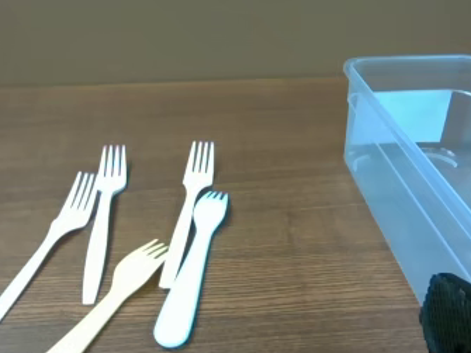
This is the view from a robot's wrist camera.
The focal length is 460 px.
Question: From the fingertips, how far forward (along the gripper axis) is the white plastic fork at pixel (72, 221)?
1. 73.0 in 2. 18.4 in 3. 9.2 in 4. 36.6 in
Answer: 3. 9.2 in

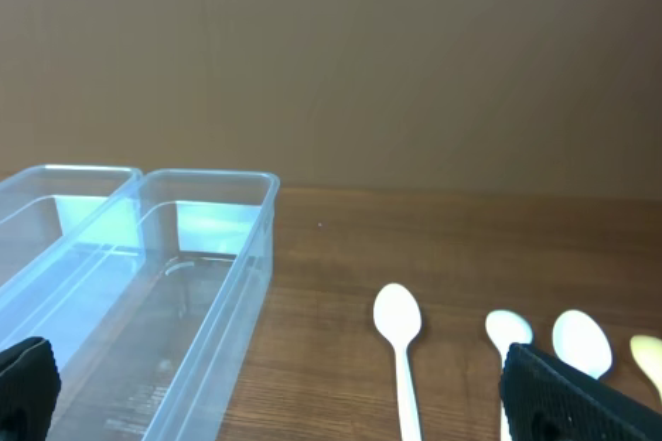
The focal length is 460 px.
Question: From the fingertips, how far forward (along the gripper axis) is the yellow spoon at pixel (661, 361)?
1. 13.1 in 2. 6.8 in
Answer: 2. 6.8 in

